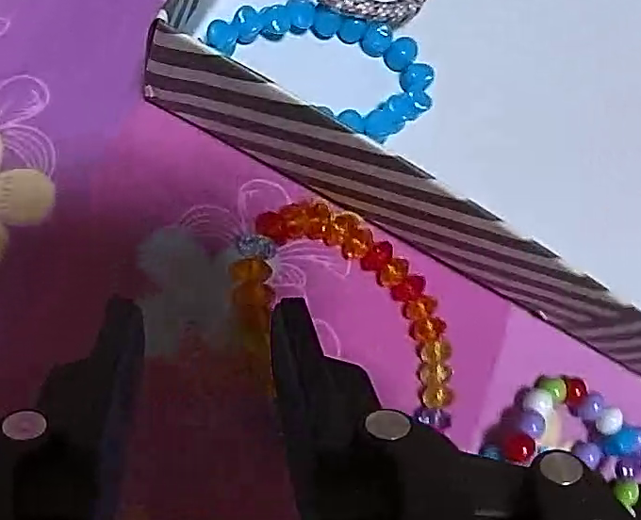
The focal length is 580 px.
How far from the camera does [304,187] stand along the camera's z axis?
16.1cm

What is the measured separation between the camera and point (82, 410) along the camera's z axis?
0.08 metres

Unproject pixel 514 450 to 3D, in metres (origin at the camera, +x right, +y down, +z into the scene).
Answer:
(0.057, 0.055, 0.154)

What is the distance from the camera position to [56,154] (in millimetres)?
138

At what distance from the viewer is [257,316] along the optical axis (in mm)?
149

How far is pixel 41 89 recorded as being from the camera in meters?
0.14

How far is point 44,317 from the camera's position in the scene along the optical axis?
12.9 centimetres

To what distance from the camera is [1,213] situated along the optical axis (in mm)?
129

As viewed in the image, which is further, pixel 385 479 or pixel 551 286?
pixel 551 286

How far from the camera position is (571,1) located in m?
0.23

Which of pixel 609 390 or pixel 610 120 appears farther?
pixel 610 120

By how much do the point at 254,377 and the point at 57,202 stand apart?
67 millimetres

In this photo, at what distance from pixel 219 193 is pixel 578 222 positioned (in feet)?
0.43

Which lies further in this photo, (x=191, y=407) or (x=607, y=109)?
(x=607, y=109)

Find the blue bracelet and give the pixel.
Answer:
(342, 63)

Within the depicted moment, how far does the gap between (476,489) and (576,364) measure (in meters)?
0.13

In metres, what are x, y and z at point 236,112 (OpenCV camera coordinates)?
(-0.020, -0.036, 0.137)

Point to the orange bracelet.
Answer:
[351, 245]

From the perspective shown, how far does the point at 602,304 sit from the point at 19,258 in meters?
0.16
